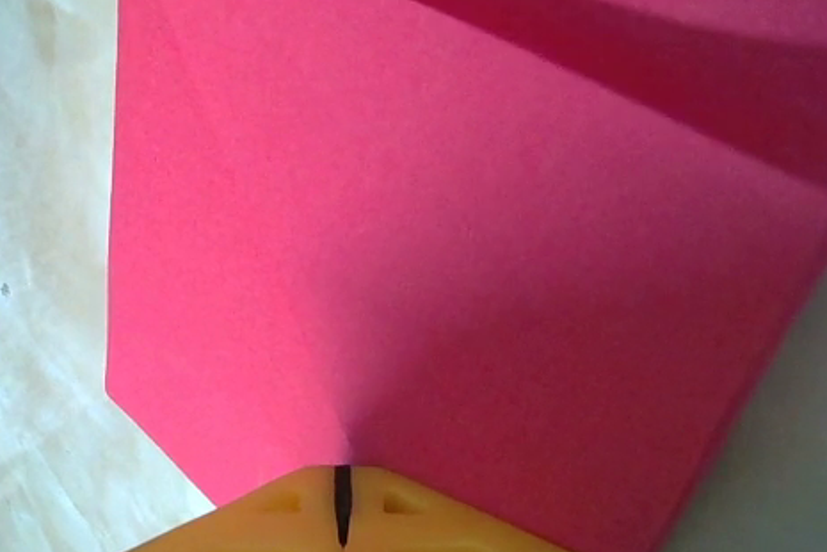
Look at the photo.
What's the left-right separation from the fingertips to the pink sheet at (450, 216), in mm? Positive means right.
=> 10
